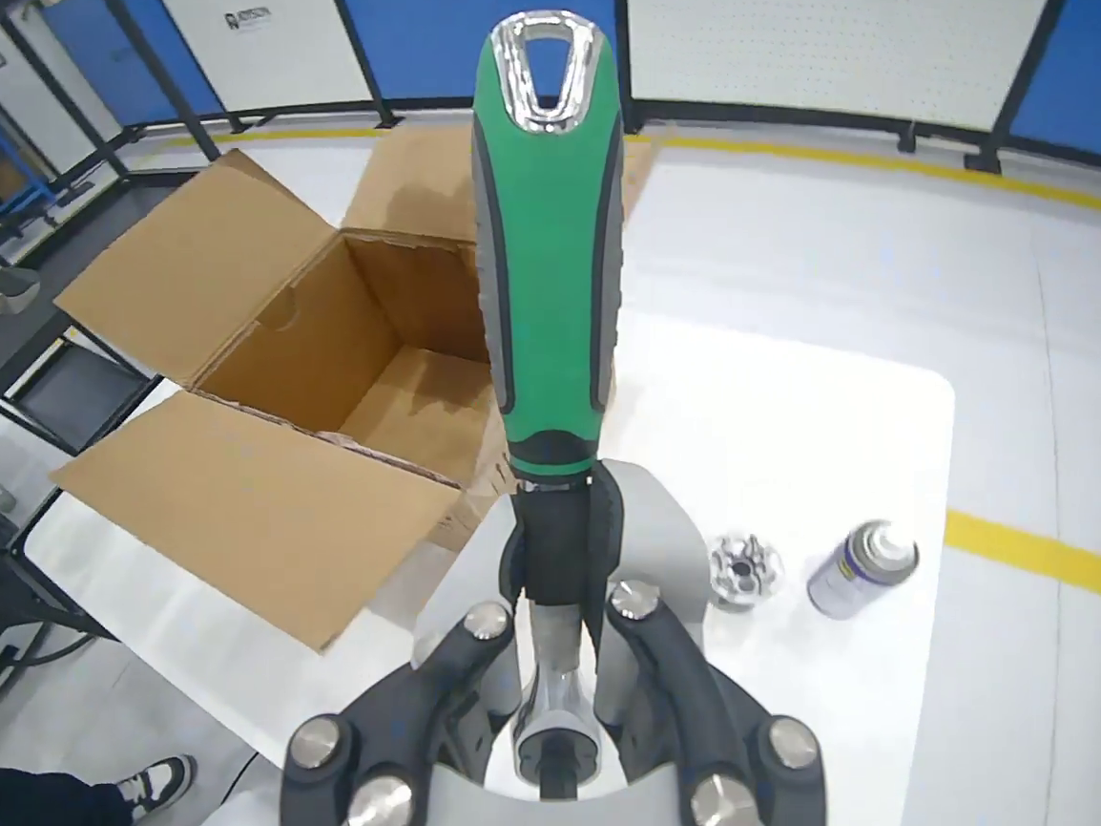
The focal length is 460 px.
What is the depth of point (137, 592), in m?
0.488
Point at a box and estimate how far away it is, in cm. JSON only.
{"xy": [278, 456], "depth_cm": 31.2}
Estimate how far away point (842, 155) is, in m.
1.849
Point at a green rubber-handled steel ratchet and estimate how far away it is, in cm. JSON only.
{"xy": [549, 170], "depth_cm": 7.6}
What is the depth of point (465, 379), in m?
0.550
